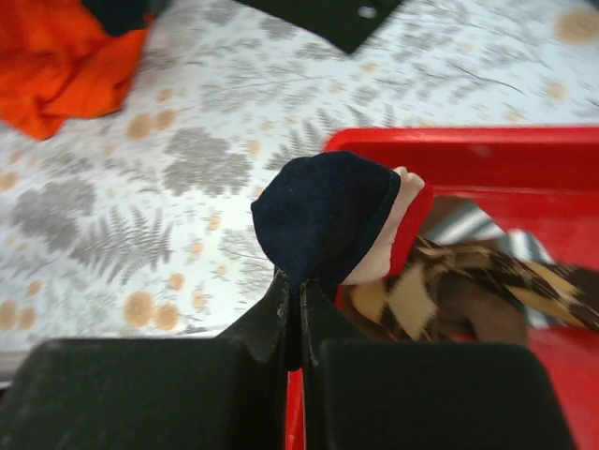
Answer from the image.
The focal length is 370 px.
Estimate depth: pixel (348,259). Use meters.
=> 0.149
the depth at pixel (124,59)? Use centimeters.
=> 51.7
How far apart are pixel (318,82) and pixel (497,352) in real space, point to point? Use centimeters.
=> 41.8
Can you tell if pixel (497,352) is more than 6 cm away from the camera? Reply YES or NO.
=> NO.
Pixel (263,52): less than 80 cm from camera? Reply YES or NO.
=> YES.
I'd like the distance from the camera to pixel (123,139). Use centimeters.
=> 49.0
